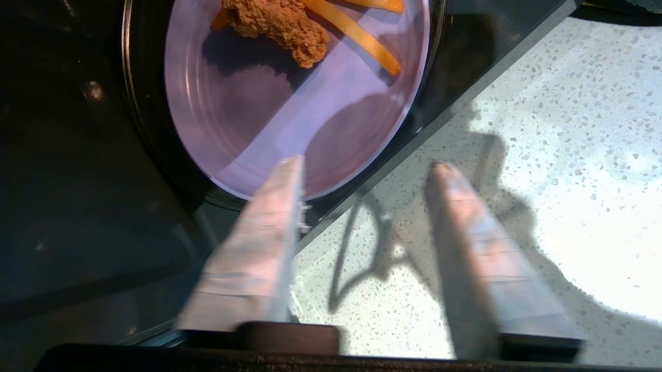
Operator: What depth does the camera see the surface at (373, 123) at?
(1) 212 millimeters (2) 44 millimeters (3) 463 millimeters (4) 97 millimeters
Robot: (1)
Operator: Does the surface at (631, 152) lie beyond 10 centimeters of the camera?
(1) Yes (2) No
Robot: (1)
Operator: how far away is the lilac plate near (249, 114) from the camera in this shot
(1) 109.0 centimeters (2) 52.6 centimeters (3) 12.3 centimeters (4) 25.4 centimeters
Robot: (4)
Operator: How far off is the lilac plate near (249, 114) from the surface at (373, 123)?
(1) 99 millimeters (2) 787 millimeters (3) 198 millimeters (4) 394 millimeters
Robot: (1)
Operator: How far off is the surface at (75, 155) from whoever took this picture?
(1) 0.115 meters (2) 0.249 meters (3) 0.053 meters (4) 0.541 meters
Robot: (2)
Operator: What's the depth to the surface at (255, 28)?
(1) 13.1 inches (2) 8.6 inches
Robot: (2)
